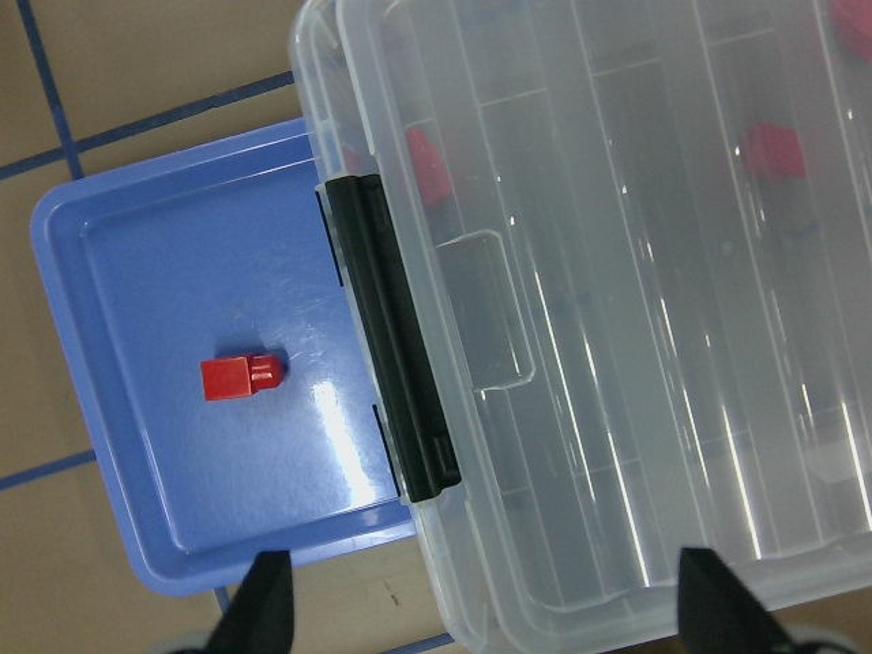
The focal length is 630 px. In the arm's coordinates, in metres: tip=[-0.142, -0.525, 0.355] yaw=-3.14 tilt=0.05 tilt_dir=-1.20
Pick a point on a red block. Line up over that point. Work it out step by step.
Red block: pixel (232, 378)
Where the gripper would land: (462, 373)
Error right in the image ~ -0.179 m
Error up in the image ~ 0.001 m
Image right, in the arm's axes = (cos(yaw), sin(yaw)) = (cos(-3.14), sin(-3.14)) = (-1.000, -0.002)
Image up, in the arm's axes = (-sin(yaw), cos(yaw)) = (0.002, -1.000)
Move = error right * image right + error up * image up = -0.179 * (-1.000, -0.002) + 0.001 * (0.002, -1.000) = (0.179, -0.001) m
Target = tip + move = (-0.142, -0.525) + (0.179, -0.001) = (0.037, -0.526) m
Length of the move = sqrt(0.179**2 + (-0.001)**2) = 0.179 m
Already lined up (within 0.02 m)? 0.179 >= 0.02, so no
